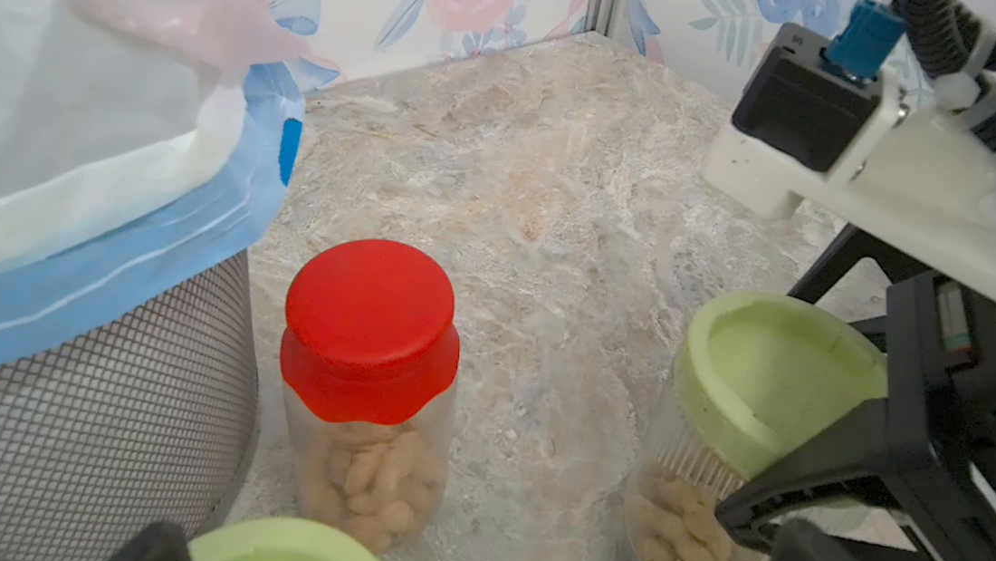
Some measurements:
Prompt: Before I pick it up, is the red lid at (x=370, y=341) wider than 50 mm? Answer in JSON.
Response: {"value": true}

